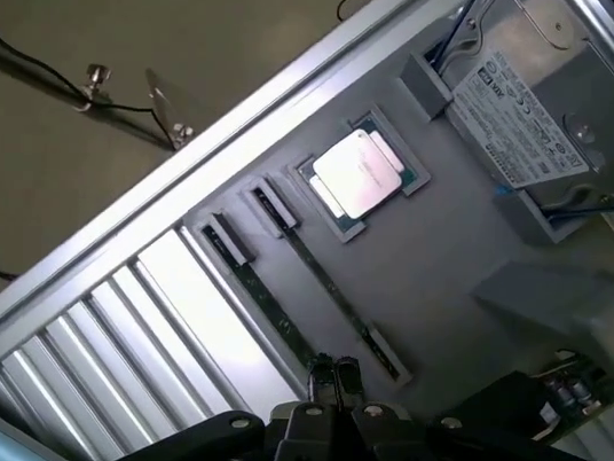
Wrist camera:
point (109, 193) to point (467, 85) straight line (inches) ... 44
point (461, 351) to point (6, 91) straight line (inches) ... 53
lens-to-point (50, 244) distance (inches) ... 46
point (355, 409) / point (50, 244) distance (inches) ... 49
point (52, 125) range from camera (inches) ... 46
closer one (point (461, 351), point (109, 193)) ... point (461, 351)
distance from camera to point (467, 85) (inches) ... 9
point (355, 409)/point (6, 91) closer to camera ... point (355, 409)
